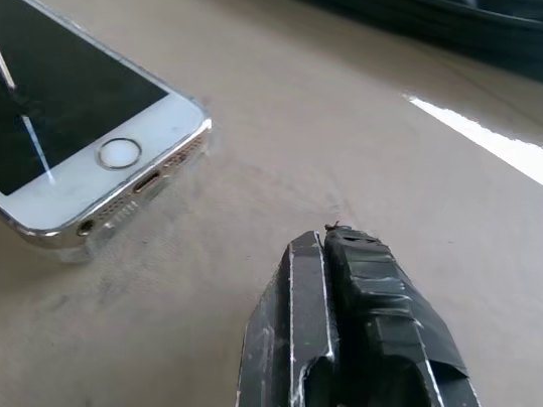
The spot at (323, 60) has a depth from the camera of 16.7 centimeters.
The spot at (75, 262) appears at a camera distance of 10.5 centimeters.
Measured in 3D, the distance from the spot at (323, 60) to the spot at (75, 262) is 12.1 centimeters.
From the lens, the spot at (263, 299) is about 6.9 centimeters away.
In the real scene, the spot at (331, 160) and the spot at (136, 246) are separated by 6.9 centimeters, point to point.
